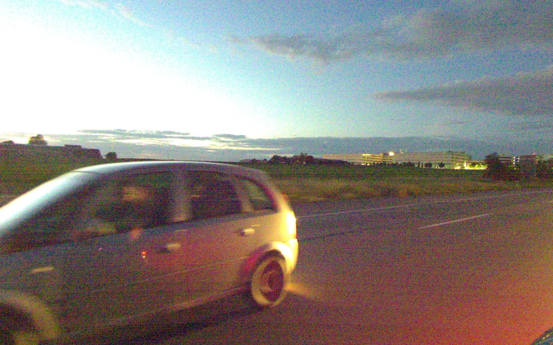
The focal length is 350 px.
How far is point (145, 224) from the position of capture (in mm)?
4431

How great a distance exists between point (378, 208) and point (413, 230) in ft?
20.8

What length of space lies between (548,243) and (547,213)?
832cm

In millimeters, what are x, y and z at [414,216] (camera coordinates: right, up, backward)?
(4951, -1545, -13203)

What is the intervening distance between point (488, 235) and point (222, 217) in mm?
7571

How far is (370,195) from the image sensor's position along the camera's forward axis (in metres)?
23.8

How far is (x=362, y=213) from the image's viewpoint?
555 inches

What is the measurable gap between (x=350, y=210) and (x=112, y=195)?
12.8 meters

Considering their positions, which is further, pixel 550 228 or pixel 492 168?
pixel 492 168

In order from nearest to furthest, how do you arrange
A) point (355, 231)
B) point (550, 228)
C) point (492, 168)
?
1. point (355, 231)
2. point (550, 228)
3. point (492, 168)

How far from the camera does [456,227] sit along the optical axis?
423 inches

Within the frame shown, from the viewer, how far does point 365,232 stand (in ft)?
30.5

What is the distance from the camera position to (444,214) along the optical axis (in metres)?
14.2

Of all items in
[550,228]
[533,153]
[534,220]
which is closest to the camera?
[550,228]

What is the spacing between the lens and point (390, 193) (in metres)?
25.7

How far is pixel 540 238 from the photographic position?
904cm

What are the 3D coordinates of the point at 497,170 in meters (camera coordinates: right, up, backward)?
(34.16, 0.23, -57.72)

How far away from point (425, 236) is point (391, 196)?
15737 mm

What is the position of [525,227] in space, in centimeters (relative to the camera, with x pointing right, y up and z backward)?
(730, -158, -1101)

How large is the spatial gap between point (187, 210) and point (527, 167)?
71.6 m

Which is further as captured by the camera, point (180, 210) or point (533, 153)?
point (533, 153)

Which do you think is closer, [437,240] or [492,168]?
[437,240]

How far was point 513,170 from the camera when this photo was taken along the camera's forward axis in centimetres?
6441
